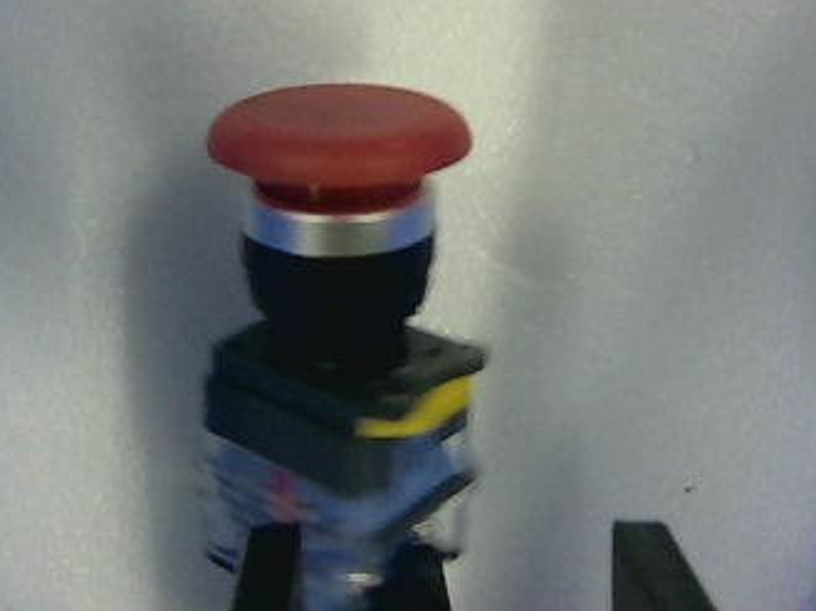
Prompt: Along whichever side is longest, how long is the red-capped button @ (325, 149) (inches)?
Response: 1.5 in

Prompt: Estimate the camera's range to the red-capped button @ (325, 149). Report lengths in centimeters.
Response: 15.7 cm

